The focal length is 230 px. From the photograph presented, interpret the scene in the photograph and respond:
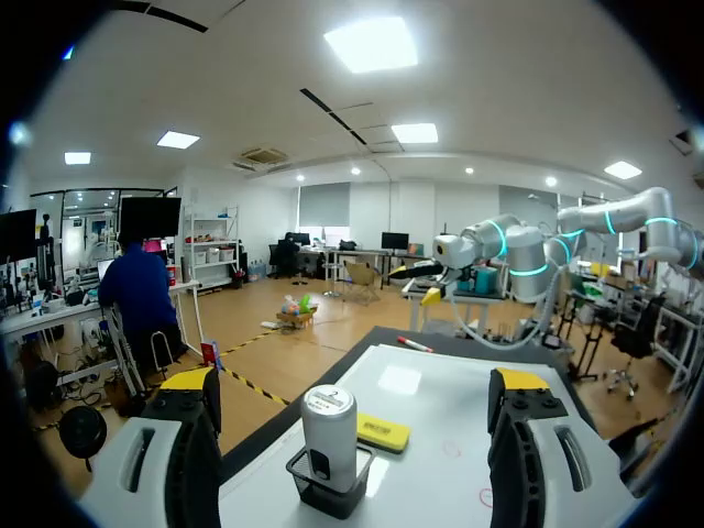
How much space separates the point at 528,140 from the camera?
220.4 centimetres

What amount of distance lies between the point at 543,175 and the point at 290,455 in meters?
5.026

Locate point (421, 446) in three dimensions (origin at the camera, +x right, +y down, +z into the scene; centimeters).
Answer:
(10.9, 29.3, 30.4)

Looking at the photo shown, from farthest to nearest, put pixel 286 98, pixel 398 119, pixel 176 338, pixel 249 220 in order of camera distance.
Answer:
pixel 249 220
pixel 398 119
pixel 286 98
pixel 176 338

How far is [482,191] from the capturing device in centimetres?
445.9

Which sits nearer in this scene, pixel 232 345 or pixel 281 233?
pixel 232 345

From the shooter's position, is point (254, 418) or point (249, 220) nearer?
point (254, 418)

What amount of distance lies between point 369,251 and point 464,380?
4.608m

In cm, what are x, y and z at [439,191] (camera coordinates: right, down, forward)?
(180.0, -178.6, 469.7)

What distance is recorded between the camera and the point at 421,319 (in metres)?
2.913

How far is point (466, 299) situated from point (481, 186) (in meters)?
4.230

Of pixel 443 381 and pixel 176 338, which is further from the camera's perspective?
pixel 176 338

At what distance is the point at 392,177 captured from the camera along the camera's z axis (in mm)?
4914

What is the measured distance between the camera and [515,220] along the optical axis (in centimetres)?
51.5

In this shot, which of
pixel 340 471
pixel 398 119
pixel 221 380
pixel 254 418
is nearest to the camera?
pixel 340 471

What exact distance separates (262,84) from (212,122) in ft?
3.536

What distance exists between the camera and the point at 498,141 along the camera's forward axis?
2.536m

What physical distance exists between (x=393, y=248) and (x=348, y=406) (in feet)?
16.230

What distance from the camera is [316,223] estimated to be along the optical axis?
5.612 metres

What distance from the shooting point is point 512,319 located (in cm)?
286.7

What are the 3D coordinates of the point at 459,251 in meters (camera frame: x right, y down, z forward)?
(0.224, -0.048, 0.479)

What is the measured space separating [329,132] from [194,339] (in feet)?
10.675

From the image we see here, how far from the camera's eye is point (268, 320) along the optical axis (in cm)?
288.0
